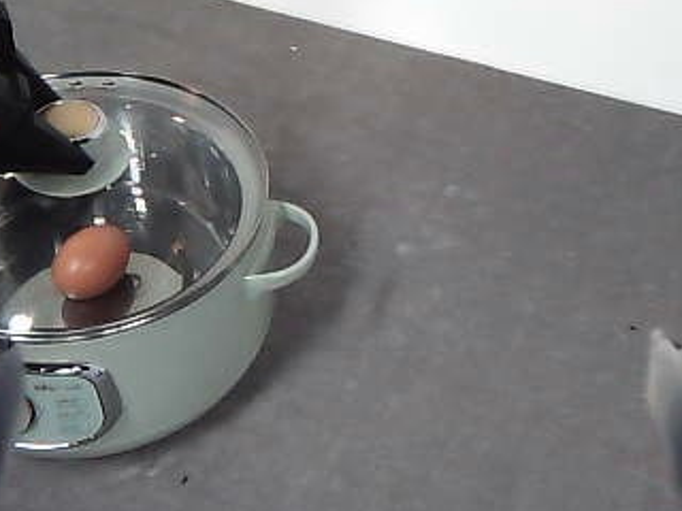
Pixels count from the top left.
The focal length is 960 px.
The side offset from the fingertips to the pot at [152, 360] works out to 0.12 m left.
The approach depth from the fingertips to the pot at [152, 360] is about 0.36 m.
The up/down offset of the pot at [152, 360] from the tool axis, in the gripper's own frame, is 0.22 m down.
